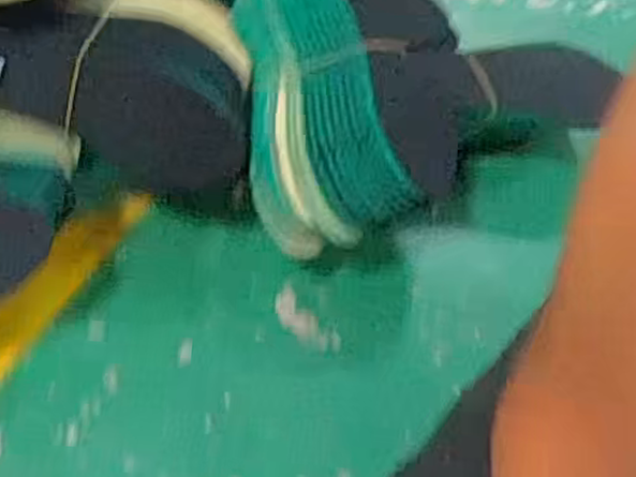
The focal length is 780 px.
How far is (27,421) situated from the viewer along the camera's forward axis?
61.6 cm

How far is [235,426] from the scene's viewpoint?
62.5cm

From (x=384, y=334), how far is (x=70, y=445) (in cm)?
26.8

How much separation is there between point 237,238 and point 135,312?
0.358 ft

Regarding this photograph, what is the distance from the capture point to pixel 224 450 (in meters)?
0.615

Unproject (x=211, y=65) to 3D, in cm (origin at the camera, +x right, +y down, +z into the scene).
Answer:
(-9.1, -14.8, 65.9)

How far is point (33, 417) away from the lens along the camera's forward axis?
61.8cm

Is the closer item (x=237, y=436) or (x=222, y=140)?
(x=237, y=436)

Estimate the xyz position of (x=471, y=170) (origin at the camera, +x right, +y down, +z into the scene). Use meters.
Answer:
(0.145, -0.064, 0.738)

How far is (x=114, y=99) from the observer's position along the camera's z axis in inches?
26.30

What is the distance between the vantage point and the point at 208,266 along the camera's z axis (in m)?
0.683

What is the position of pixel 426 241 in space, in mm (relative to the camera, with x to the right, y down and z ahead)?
(98, 2, 713)

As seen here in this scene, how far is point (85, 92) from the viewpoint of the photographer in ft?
2.170

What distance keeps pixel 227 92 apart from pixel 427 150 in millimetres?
198

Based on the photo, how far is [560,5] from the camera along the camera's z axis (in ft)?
2.869

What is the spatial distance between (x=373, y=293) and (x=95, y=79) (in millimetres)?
304

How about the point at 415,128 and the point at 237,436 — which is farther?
the point at 415,128

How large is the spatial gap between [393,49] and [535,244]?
22.4 cm

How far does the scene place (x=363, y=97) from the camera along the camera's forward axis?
0.628 metres

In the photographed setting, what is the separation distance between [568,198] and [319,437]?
12.82 inches
